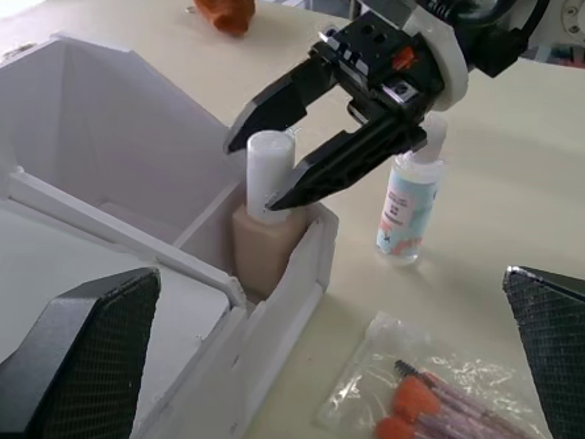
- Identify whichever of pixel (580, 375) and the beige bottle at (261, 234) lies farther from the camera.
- I think the beige bottle at (261, 234).
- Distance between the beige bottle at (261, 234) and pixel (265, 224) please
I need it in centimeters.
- Approximately 0.5 centimeters.
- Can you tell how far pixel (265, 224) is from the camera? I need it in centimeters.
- The depth is 27.4 centimeters.
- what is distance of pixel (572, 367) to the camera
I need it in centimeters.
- It's roughly 7.9 centimeters from the lens.
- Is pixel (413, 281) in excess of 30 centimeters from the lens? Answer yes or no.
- yes
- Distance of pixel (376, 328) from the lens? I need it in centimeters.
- Depth: 33.5 centimeters.
